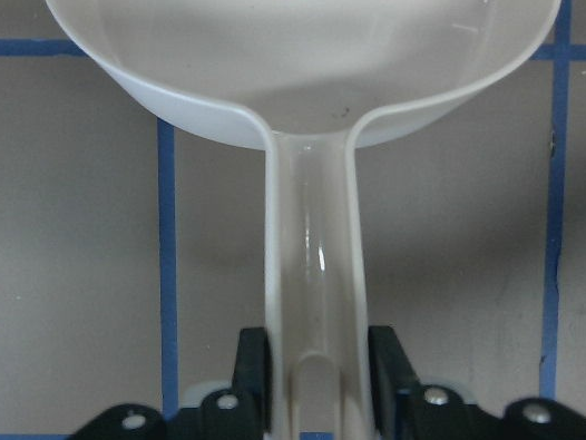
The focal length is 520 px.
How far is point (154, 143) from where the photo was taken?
30.9cm

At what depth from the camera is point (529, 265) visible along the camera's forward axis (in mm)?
326

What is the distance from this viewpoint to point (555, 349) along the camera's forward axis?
0.330 meters

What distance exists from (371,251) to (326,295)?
162 mm

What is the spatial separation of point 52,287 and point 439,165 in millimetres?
245

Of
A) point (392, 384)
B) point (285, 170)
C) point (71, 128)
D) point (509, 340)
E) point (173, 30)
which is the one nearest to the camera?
point (392, 384)

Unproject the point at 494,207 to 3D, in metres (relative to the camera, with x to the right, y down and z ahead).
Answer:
(0.123, -0.007, 0.323)

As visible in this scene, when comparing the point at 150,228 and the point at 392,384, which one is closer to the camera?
the point at 392,384

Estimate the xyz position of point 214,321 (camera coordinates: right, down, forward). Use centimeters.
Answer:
(-4.8, 6.2, 31.7)

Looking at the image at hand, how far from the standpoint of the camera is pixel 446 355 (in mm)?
326

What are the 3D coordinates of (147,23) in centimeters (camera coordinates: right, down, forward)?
(-6.2, -8.4, 22.3)

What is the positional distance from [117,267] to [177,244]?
39 millimetres

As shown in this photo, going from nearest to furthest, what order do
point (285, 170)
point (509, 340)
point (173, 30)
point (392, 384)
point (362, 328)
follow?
point (392, 384), point (362, 328), point (285, 170), point (173, 30), point (509, 340)

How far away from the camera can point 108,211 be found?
1.017ft

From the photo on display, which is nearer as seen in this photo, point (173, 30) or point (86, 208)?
point (173, 30)

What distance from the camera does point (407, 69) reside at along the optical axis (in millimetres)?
234

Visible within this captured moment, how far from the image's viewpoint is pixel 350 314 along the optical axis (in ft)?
0.500

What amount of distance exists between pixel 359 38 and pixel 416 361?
0.197 metres

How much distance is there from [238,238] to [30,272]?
127 mm

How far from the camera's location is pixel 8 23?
301 mm

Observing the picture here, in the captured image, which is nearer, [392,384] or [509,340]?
[392,384]

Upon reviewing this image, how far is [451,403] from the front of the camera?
0.105 m
